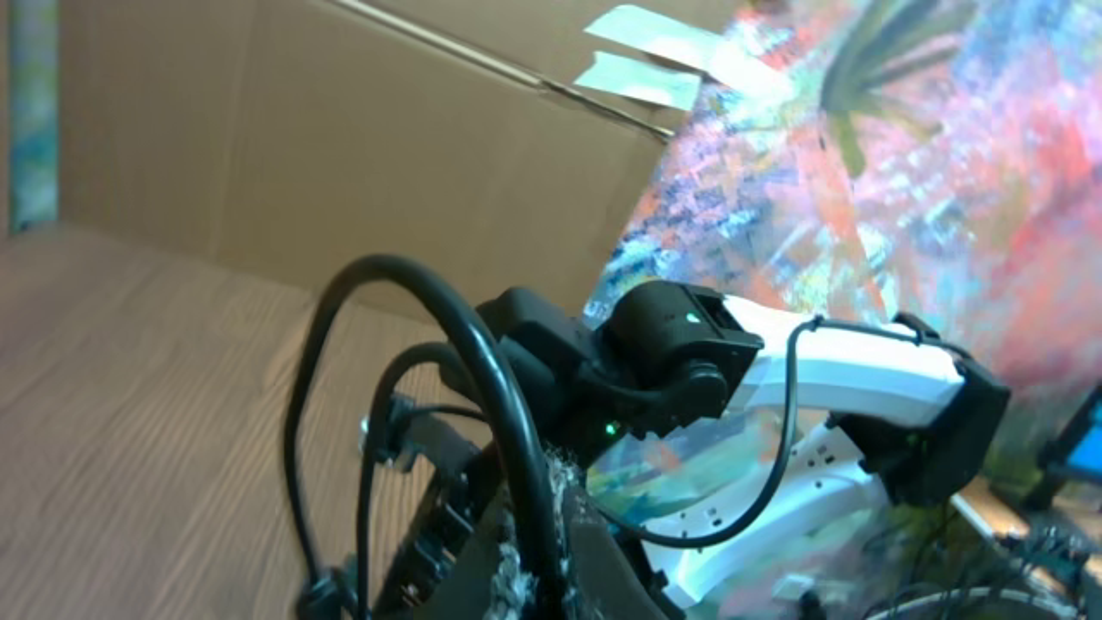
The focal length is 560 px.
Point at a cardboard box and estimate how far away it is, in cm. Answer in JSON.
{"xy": [300, 135], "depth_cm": 78.9}
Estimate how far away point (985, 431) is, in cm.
40.0
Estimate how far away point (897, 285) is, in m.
1.049
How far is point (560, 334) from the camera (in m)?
0.314
